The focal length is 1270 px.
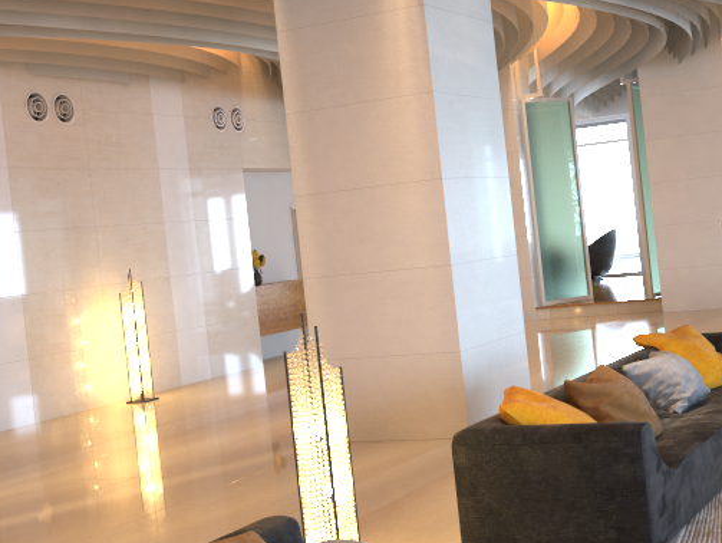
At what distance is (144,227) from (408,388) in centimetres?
652

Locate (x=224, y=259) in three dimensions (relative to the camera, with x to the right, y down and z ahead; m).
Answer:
(-1.72, -0.16, 16.36)

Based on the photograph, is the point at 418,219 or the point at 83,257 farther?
the point at 83,257

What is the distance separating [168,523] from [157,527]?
0.10 meters

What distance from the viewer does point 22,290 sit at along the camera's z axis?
1329 centimetres

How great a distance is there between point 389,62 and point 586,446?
4.49 metres

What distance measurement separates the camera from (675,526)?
18.4 feet

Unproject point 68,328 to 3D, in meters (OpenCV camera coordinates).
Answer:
(-3.09, 0.60, 13.83)

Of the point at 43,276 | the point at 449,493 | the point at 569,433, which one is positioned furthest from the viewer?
the point at 43,276

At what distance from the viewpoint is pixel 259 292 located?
16977 millimetres

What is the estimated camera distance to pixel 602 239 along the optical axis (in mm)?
25020

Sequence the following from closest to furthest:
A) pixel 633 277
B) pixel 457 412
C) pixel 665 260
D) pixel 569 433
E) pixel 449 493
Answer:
pixel 569 433 < pixel 449 493 < pixel 457 412 < pixel 665 260 < pixel 633 277

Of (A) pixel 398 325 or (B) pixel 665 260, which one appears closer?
(A) pixel 398 325

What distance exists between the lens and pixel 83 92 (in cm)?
1432

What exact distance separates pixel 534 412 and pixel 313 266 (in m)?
4.04

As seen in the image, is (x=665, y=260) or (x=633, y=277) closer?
(x=665, y=260)

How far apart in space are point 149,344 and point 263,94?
4235 mm

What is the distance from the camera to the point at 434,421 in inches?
365

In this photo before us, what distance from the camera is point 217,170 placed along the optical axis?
53.7ft

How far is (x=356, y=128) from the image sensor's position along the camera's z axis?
9394 mm

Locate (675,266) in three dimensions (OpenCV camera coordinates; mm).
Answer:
(4506, -69, 17959)

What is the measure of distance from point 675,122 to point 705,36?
4.25ft

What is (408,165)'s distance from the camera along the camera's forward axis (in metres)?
9.21
